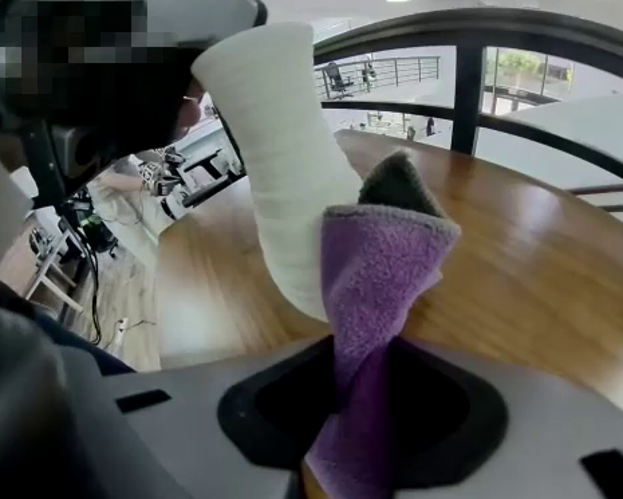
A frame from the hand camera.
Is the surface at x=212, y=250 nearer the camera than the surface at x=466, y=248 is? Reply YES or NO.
NO
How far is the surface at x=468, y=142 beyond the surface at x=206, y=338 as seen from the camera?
4.8 inches
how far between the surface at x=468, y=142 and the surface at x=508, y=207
10.6 inches
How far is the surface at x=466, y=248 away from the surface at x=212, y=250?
14.9 inches
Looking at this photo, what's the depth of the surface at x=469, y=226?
8.0 inches
